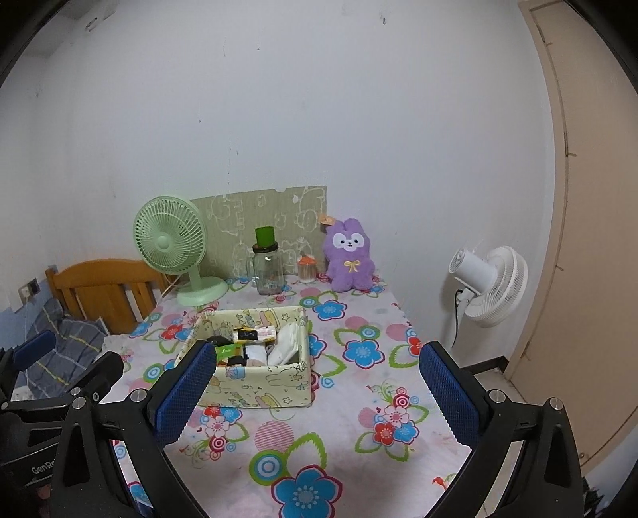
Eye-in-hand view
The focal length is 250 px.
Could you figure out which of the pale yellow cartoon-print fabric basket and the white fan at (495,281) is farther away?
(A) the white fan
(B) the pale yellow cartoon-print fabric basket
(A)
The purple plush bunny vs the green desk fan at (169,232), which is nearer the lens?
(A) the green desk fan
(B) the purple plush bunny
(A)
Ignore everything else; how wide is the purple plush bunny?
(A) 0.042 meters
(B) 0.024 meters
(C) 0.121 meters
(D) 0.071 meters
(C)
